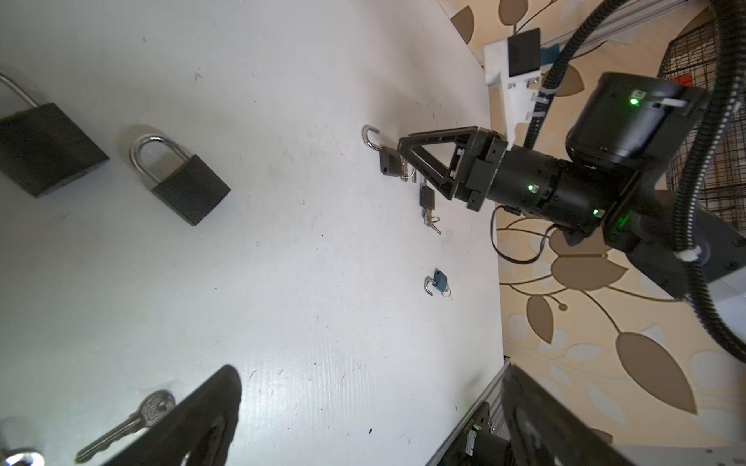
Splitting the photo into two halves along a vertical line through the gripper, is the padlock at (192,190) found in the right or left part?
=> left
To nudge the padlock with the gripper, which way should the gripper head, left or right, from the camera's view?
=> left
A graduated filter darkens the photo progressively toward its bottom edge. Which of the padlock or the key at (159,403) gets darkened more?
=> the key
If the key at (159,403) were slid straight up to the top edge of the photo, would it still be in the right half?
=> no
